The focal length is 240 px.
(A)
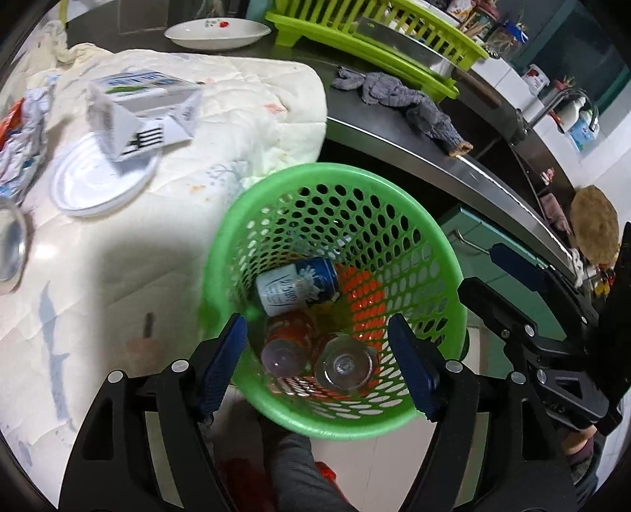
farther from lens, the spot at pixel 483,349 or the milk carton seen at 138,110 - The spot at pixel 483,349
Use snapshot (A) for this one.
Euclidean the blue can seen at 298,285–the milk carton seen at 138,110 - 271 mm
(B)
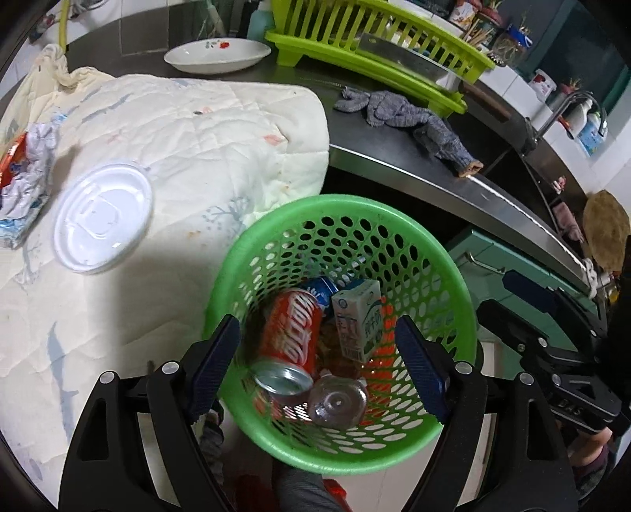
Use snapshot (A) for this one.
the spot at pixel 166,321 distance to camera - 116 mm
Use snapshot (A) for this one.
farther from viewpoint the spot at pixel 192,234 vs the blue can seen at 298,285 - The blue can seen at 298,285
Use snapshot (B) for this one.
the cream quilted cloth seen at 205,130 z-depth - 193 mm
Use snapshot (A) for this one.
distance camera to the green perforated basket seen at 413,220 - 280 mm
